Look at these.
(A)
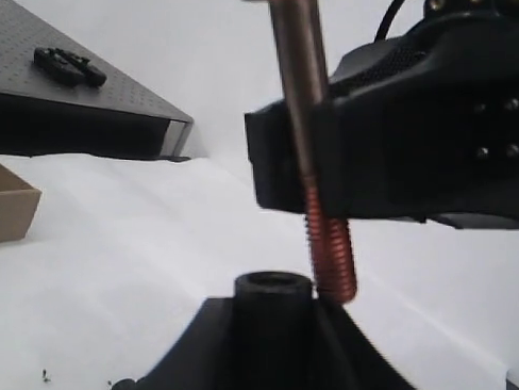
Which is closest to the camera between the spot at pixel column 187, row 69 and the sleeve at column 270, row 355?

The sleeve at column 270, row 355 is closest.

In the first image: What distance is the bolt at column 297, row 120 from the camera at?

It's roughly 10.7 centimeters from the lens.

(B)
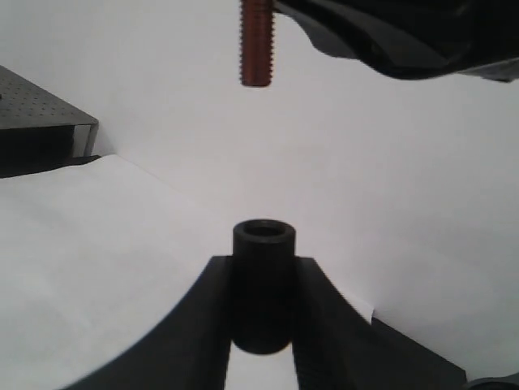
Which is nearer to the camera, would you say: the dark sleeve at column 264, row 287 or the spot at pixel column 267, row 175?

The dark sleeve at column 264, row 287 is nearer.

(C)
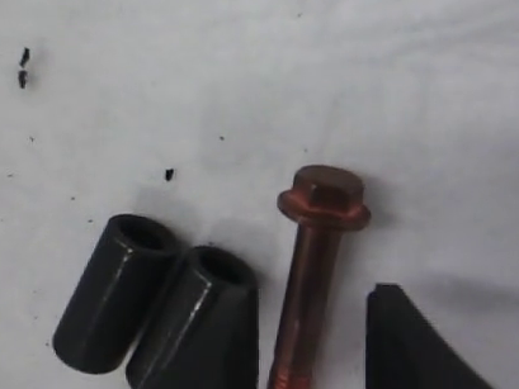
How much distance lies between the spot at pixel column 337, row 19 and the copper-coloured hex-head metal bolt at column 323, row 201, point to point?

I'd say 4.1 centimeters.

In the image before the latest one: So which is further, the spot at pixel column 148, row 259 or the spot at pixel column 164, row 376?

Probably the spot at pixel column 148, row 259.

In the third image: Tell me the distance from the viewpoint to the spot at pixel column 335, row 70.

14.0 centimeters or so.

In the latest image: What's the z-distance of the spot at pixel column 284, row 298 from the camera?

Maybe 14.6 centimeters.

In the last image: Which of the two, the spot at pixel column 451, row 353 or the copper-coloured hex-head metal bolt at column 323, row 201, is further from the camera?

The copper-coloured hex-head metal bolt at column 323, row 201 sits farther back.

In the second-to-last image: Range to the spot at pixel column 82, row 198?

It's about 64.9 centimeters away.

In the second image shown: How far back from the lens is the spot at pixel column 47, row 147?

The camera is 75.0 centimeters from the spot at pixel column 47, row 147.

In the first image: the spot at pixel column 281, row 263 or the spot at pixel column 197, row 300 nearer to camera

It's the spot at pixel column 197, row 300.

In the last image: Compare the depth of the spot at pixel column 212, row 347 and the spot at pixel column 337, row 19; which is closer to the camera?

The spot at pixel column 212, row 347 is closer.

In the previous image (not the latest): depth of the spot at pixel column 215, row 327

I'd estimate 8.2 centimeters.

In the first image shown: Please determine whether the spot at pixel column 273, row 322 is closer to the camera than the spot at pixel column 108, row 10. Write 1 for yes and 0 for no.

1

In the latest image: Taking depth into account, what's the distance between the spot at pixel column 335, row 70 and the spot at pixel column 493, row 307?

It's about 6.6 centimeters.

